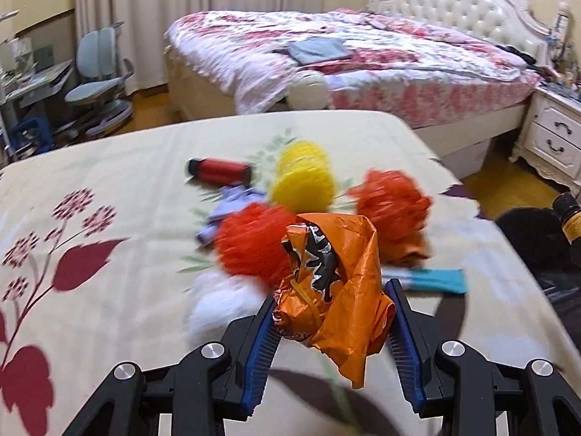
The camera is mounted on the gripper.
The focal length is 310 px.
How wide is the orange wrapper at (331, 305), so I know how far to open the claw? Measure in millimeters. That'd be about 39 mm.
